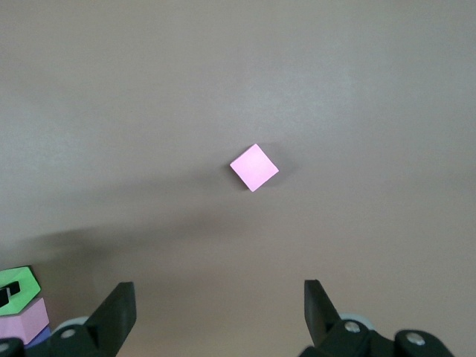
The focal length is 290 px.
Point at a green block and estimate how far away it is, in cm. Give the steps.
Location: (22, 274)
Edge pixels: (20, 267), (20, 312)
Apparent span = 312 - 267 = 45 px
Actual span ≈ 8.2 cm
Depth = focal length × actual span / apparent span = 290 × 8.2 / 45 = 52.8 cm
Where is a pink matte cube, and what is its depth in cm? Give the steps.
Location: (255, 169)
Edge pixels: (242, 154), (265, 181)
Apparent span = √((265 - 242)² + (181 - 154)²) = 35 px
Actual span ≈ 6.1 cm
Depth = focal length × actual span / apparent span = 290 × 6.1 / 35 = 50.5 cm
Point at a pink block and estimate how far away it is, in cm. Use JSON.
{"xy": [24, 325], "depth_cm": 53.2}
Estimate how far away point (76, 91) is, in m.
0.540
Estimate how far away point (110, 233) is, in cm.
58.0
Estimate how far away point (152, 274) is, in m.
0.591
